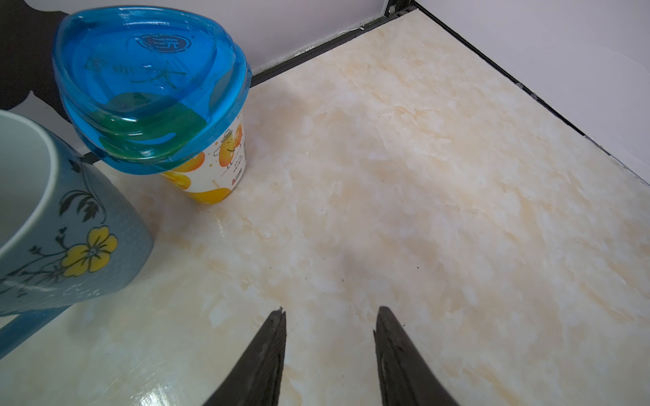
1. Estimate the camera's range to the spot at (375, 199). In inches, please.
9.2
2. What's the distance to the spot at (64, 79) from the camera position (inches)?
3.9
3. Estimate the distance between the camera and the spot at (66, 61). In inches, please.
4.1
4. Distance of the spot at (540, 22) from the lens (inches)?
13.1
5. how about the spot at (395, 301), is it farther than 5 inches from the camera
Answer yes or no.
Yes.
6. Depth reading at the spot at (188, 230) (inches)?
7.5
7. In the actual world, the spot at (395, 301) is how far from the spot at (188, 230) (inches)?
7.3
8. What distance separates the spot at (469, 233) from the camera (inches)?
9.2
